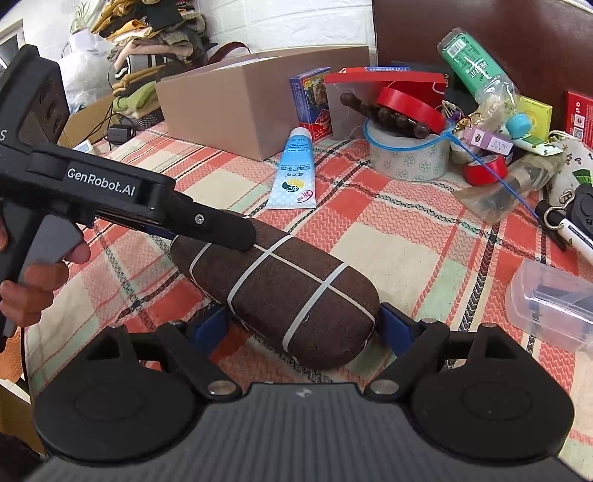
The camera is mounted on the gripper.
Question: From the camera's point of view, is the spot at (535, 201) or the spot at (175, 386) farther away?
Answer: The spot at (535, 201).

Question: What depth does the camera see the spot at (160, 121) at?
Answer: 62.1 cm.

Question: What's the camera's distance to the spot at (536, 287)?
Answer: 12.2 cm.

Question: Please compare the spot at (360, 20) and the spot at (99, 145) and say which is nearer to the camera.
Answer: The spot at (360, 20).

